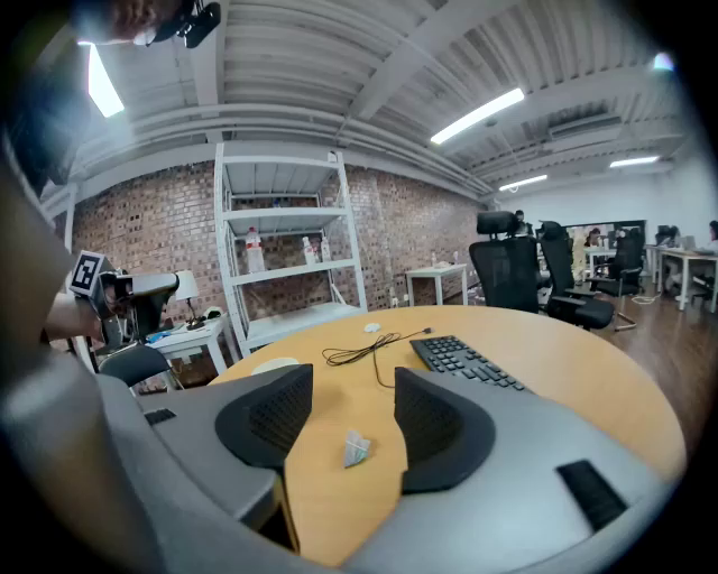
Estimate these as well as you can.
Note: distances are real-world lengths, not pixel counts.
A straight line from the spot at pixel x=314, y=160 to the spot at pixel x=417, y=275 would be 1.71 m long.
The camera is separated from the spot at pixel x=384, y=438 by 0.18 m.
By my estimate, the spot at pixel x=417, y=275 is 2.12 m from the camera.
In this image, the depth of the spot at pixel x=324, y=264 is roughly 1.15 m.
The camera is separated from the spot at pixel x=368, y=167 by 1.96 m.
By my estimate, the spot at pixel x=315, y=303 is 1.73 m from the camera.
